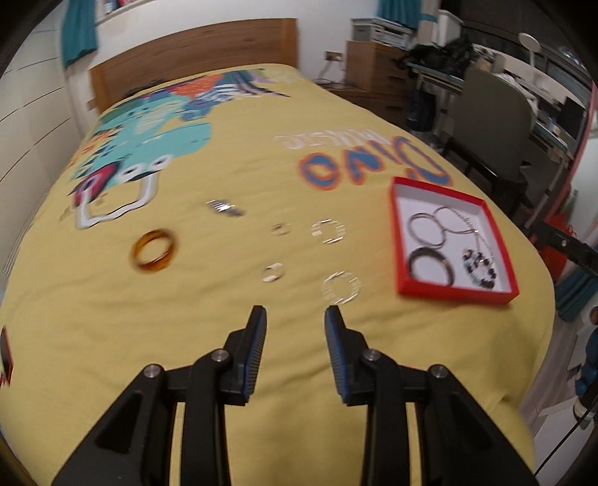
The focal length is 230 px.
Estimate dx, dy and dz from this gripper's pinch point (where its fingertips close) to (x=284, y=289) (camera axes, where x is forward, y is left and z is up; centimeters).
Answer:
(13.0, 1.3, -0.8)

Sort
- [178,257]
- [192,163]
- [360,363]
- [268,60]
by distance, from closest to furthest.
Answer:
[360,363], [178,257], [192,163], [268,60]

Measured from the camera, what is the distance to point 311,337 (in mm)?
226

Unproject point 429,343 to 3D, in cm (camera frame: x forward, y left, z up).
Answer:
(21.5, -15.2, -10.3)

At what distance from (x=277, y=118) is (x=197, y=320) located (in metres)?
0.62

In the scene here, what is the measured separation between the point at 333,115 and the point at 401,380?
76.7 cm

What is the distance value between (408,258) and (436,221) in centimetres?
11.4

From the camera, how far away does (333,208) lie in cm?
34.5

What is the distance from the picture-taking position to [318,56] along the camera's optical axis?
52.89 inches

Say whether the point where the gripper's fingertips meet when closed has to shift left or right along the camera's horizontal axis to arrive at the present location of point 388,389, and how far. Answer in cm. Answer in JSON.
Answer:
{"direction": "right", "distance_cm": 3.0}

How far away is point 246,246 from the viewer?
11.75 inches

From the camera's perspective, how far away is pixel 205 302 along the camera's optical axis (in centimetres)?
25.0

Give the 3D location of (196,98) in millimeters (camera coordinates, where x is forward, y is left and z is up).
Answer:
(893, 507, 780)

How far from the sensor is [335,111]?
0.69 meters

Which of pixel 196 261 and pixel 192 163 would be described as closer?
pixel 196 261

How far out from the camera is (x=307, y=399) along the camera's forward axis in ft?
0.62

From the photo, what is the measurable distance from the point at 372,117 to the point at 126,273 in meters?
0.81

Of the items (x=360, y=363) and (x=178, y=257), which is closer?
(x=360, y=363)

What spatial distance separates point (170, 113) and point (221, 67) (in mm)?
814

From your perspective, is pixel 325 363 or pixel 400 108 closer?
pixel 325 363

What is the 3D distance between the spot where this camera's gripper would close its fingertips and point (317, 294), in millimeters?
130

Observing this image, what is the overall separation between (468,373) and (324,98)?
1059 mm

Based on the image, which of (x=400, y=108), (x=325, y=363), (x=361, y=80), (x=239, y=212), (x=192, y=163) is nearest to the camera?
(x=325, y=363)

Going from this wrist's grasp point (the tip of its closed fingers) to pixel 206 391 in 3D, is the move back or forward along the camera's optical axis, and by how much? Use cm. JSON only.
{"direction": "back", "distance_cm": 7.1}

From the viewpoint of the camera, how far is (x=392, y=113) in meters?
1.51

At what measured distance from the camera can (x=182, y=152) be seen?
1.564ft

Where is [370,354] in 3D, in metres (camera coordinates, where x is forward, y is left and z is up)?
(0.078, -0.029, -0.039)
